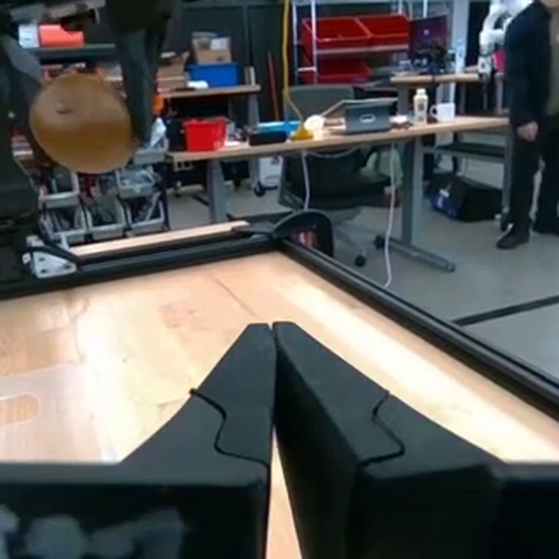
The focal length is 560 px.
From the camera's view, if the gripper moved a little rightward, would the space between it and the brown kiwi get larger or smaller?
larger

Which way should the camera pan to push the brown kiwi out of the frame as quickly as possible: right or left?
right

